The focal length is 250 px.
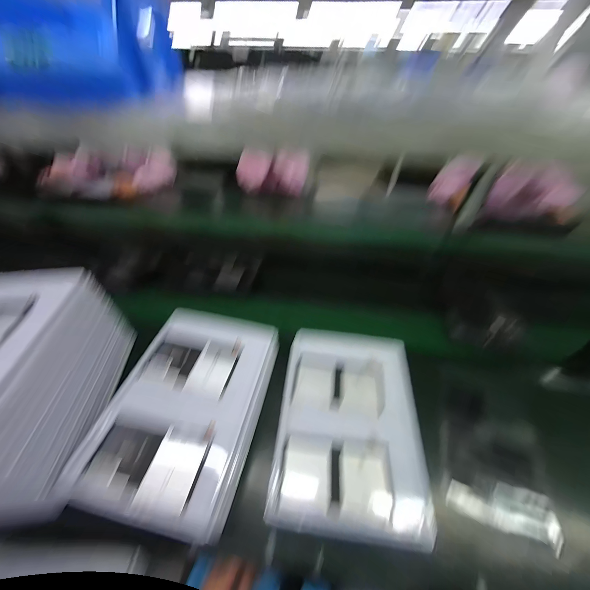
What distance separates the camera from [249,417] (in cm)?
44.2

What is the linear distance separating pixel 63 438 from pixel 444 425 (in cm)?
64.9

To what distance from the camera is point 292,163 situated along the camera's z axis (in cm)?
121.5

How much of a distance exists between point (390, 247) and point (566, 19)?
753 millimetres

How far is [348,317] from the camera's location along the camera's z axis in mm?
1175

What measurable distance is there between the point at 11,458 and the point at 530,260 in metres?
1.176

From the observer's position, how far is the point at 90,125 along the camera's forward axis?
46.93 inches

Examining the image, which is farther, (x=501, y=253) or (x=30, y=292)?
(x=501, y=253)

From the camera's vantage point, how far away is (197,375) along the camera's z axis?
0.480 metres

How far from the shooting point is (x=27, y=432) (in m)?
0.349

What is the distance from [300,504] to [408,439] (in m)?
0.208

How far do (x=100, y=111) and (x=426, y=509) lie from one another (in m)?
1.762

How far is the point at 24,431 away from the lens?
346 millimetres

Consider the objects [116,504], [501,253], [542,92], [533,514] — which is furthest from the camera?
[542,92]

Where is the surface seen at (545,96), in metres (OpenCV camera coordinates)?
(1.649, -1.307, 1.678)

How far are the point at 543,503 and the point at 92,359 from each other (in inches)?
31.23

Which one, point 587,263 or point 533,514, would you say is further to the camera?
point 587,263

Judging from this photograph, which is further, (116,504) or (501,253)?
(501,253)

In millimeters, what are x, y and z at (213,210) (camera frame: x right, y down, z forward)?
(-778, -803, 2416)

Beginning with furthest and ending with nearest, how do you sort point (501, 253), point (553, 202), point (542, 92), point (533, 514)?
point (542, 92) → point (553, 202) → point (501, 253) → point (533, 514)

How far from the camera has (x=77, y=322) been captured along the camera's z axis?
1.454 feet

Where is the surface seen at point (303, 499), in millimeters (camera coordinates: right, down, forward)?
(13, 318, 396)

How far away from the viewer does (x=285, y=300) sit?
2.595 ft
